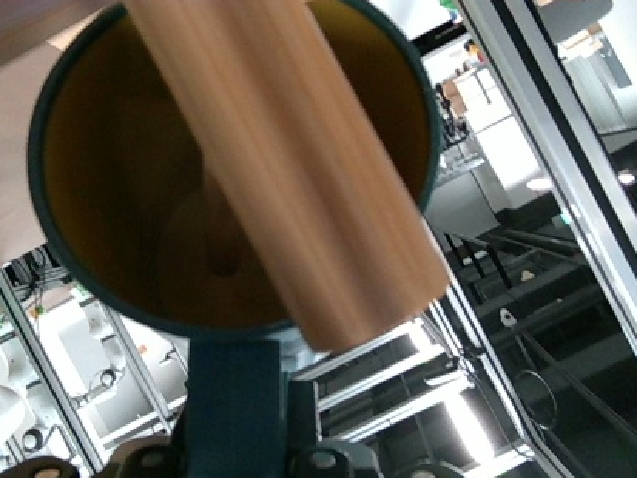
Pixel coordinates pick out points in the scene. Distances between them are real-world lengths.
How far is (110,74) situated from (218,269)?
0.052m

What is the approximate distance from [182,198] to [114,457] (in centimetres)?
8.6

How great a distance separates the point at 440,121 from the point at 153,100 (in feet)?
0.245

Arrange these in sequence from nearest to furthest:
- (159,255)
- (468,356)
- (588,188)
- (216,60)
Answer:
1. (216,60)
2. (159,255)
3. (588,188)
4. (468,356)

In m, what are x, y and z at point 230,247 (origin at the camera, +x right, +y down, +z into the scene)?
(-0.021, 0.002, 0.139)

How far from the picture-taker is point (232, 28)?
0.264ft

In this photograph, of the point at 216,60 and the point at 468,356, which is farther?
the point at 468,356

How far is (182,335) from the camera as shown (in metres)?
0.113

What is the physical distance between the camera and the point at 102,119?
0.454 feet

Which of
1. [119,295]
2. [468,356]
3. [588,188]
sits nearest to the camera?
[119,295]

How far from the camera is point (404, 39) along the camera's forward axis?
0.119 metres

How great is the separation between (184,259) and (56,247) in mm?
71

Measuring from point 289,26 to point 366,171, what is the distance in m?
0.023

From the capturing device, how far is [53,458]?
0.382 feet

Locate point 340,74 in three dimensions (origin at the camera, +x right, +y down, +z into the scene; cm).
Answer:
(0.3, -2.4, 8.5)

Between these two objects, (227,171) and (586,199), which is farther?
(586,199)

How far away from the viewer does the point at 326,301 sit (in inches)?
3.27

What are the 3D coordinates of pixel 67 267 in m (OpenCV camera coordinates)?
(-0.048, 0.005, 0.113)

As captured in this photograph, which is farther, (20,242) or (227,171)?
(20,242)

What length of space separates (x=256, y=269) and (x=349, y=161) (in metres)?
0.061

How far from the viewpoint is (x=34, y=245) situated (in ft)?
5.564

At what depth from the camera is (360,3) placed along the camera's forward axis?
11.9cm

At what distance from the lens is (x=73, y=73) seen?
12.1 centimetres
